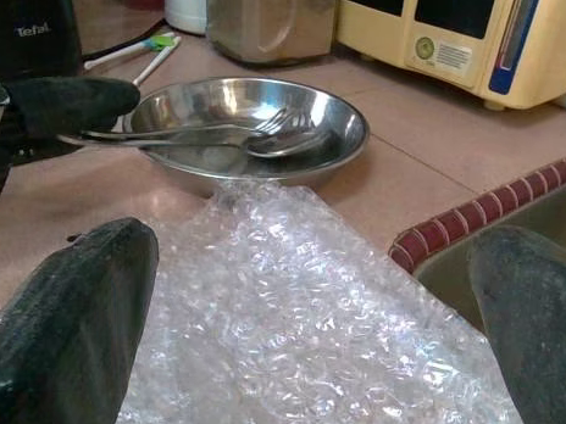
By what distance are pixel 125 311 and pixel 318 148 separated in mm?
276

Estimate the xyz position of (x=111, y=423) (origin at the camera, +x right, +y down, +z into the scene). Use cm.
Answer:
(-2.8, 3.5, 7.9)

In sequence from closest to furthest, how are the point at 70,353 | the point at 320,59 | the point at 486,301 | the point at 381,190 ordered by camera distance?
the point at 70,353 → the point at 486,301 → the point at 381,190 → the point at 320,59

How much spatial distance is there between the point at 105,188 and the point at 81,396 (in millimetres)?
255

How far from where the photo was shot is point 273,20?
463 millimetres

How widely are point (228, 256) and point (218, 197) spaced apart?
1.80 inches

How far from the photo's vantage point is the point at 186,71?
488mm

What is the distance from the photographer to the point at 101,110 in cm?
25.9

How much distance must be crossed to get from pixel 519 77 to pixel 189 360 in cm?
34.0

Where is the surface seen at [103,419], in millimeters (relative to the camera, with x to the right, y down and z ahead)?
(-28, 32, 75)

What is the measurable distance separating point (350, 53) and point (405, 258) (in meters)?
0.34

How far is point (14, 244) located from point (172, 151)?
0.365 feet

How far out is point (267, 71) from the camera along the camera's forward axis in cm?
49.3

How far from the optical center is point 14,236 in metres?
0.26

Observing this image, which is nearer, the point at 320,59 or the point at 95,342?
the point at 95,342

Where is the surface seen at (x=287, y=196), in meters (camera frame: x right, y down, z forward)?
(0.002, -0.007, 0.227)

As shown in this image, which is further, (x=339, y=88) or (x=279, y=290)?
(x=339, y=88)

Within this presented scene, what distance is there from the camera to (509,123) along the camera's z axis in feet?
1.37

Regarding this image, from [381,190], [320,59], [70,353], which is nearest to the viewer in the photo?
[70,353]

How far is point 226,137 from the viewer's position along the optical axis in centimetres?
35.6

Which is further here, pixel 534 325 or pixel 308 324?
pixel 308 324

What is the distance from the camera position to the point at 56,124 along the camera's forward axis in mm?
239

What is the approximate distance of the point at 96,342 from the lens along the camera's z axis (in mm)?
71
